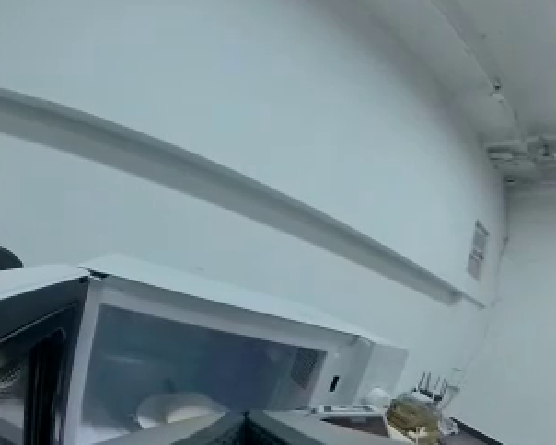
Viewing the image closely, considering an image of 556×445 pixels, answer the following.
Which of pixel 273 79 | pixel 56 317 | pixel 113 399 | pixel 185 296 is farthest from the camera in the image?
pixel 273 79

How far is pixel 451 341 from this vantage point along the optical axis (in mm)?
2539

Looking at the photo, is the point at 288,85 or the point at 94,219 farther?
the point at 288,85

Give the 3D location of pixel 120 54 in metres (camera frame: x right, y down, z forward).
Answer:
(-0.660, -0.781, 1.068)

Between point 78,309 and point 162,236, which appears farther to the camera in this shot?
point 162,236

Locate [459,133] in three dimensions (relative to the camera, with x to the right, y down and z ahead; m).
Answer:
(1.652, -0.859, 2.395)

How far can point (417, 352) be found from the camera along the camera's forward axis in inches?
87.31

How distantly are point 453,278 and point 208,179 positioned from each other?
221.9cm

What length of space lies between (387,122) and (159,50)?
1445 millimetres

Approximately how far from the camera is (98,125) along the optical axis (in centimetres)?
110.0

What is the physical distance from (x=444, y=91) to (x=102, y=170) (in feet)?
8.892

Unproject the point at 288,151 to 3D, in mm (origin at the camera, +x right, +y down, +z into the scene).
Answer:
(55, -368, 1463)

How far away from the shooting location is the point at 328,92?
161.9 centimetres

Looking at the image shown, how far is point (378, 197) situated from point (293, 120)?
2.394 ft

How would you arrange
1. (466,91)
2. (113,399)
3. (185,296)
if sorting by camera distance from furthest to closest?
(466,91) > (113,399) > (185,296)

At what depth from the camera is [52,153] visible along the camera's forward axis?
102.5 centimetres

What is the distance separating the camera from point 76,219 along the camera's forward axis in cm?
106.8

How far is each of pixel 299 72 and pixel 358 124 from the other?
47.3 cm

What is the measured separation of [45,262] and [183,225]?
2.211 ft

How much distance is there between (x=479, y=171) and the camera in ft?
8.500

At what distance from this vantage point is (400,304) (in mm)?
2097

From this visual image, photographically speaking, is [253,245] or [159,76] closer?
[159,76]

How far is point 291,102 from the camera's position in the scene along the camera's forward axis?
149.0 cm
